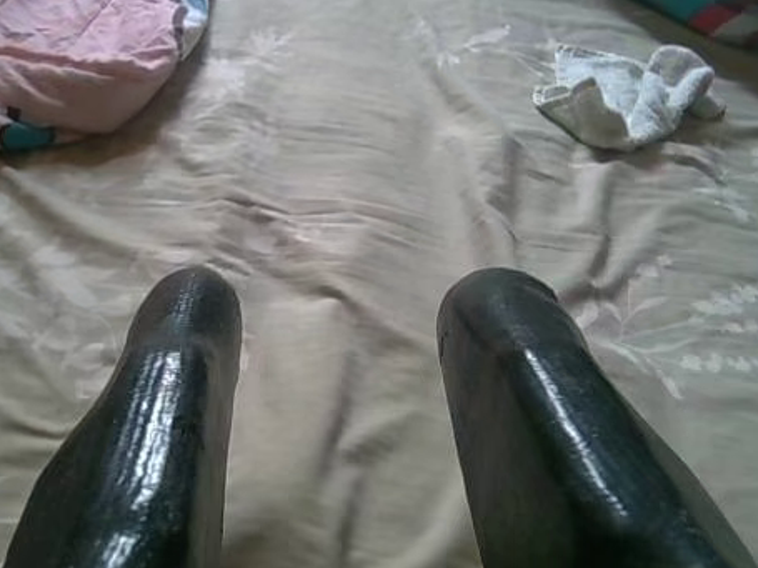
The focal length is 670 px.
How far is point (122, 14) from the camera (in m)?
0.616
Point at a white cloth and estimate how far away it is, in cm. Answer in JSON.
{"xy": [617, 102], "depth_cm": 59.2}
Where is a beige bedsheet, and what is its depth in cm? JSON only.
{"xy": [350, 152], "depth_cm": 54.5}
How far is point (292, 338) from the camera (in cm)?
41.6
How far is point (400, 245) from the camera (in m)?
0.479
